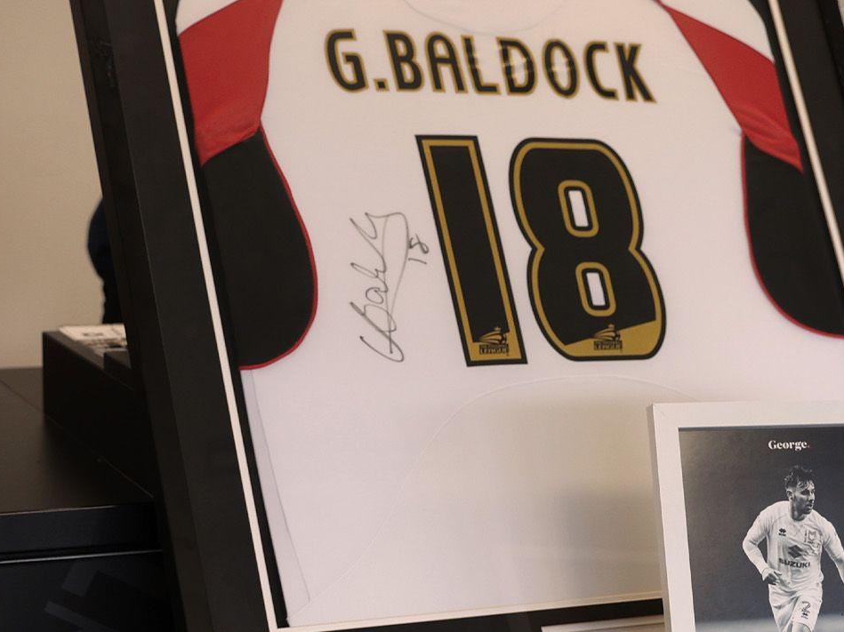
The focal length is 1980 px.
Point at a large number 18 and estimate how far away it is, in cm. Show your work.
Pixel: (563, 243)
Endpoints: (418, 137), (655, 352)
Apparent size = √((655 − 418)² + (352 − 137)²) = 320 px
Actual size ≈ 31.8 cm
Depth = focal length × actual size / apparent size = 1980 × 31.8 / 320 = 196.8 cm
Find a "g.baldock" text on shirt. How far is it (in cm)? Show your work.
Pixel: (491, 65)
Endpoints: (327, 59), (638, 72)
Apparent size = √((638 − 327)² + (72 − 59)²) = 311 px
Actual size ≈ 31.3 cm
Depth = focal length × actual size / apparent size = 1980 × 31.3 / 311 = 199.3 cm
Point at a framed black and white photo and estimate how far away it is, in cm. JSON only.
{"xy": [800, 600], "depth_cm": 179.3}
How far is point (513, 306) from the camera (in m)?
1.936
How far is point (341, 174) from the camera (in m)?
1.896
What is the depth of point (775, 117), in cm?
210.3
